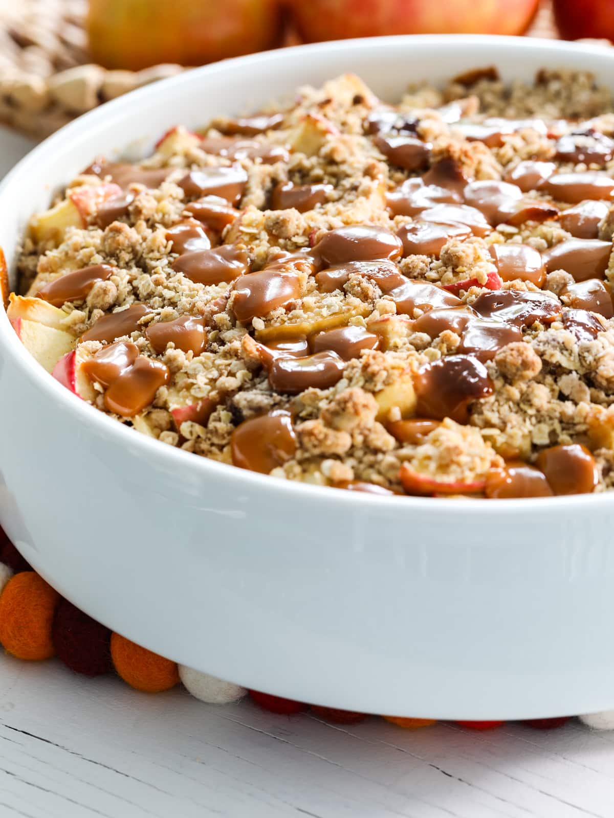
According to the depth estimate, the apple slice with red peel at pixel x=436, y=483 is 40 centimeters from the camera.
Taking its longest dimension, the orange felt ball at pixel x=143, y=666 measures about 2 centimeters.
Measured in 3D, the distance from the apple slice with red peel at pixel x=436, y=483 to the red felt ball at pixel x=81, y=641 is 13 centimeters.
